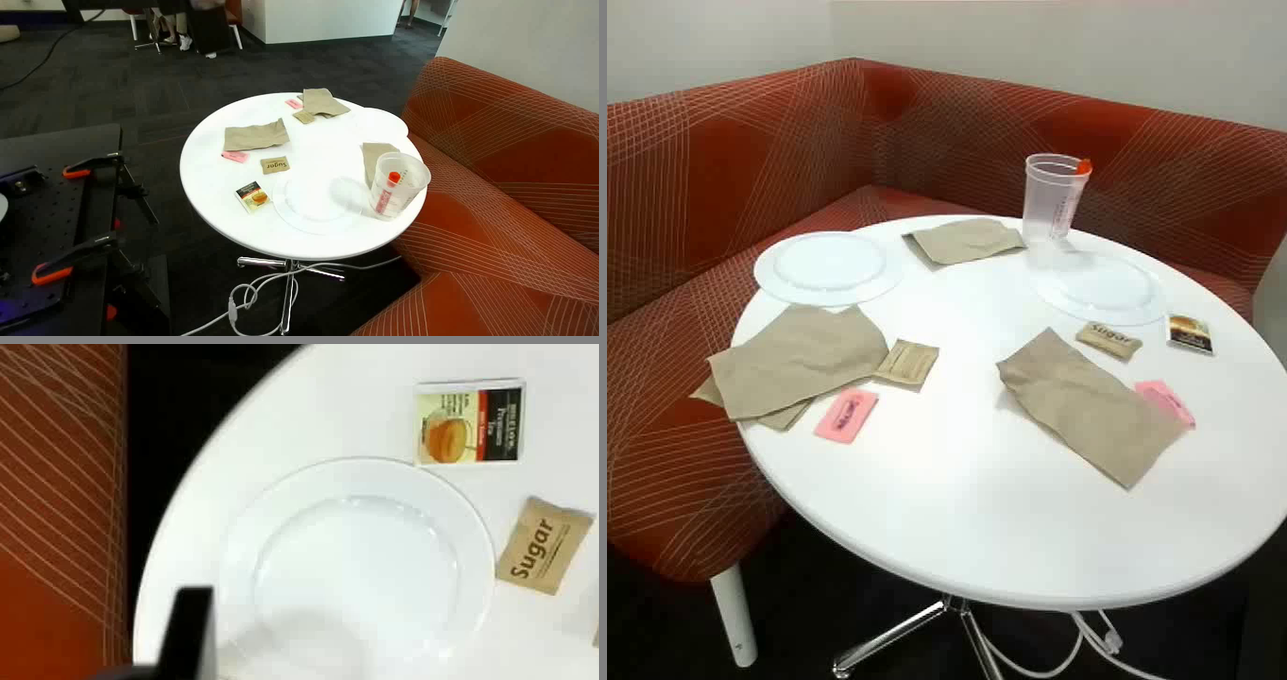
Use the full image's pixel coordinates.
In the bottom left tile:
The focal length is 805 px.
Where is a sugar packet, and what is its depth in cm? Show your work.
Position in the image: (543, 547)
Opposite edges: (525, 587), (561, 507)
Size in pixels = sqrt((561 - 525)^2 + (587 - 507)^2) = 88 px
True size: about 6.0 cm
Distance from the camera = focal length * true size / size in pixels = 805 * 6.0 / 88 = 54.9 cm
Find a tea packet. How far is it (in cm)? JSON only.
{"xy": [469, 422], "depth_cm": 49.6}
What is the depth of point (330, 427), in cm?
49.4
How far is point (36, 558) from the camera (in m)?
0.84
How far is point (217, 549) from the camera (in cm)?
53.0
